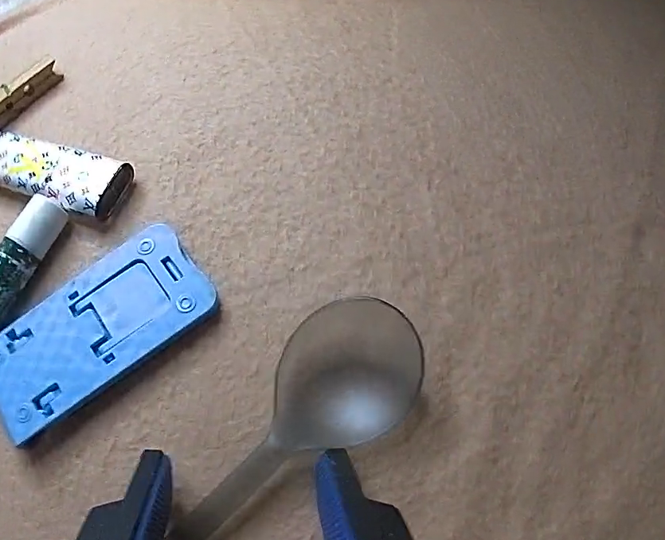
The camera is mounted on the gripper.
Need depth of the spot at pixel 253,457 from the camera. A rough figure will do. Tell me briefly.
It's roughly 12 cm from the lens.

Depth estimate for the spot at pixel 179,296, please. A rough figure will do. Tell me briefly.
About 14 cm from the camera.

Please report the distance between the lens and the spot at pixel 433,516. A rough figure will do. Tell me briefly.
The depth is 12 cm.

How far away does the spot at pixel 245,157 sit from the point where this was shot? A rough figure will do. Tell me briefly.
The depth is 17 cm.

Estimate depth: the spot at pixel 472,463. A rough figure will do. Tell me briefly.
I'd say 13 cm.

From this vantage point, how far off is the spot at pixel 635,333? A rough figure will do. Tell me briefly.
Around 14 cm.

how far away is the spot at pixel 612,385 from the camera in this shot
A rough figure will do. Tell me briefly.
Somewhere near 14 cm.

